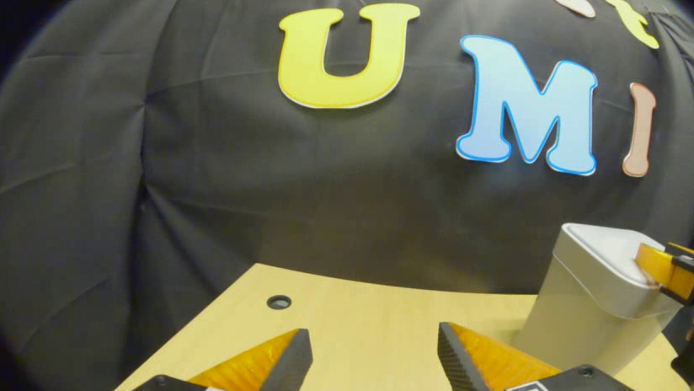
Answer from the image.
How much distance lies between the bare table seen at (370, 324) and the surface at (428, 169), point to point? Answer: 41.6 cm
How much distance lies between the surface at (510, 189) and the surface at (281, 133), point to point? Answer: 56.8 cm
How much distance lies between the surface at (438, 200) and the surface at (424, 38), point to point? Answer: 44.5 cm
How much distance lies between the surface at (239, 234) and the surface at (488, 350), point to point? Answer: 73.3 cm
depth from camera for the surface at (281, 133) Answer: 63.4 cm
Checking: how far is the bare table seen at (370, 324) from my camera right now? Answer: 53.5 cm
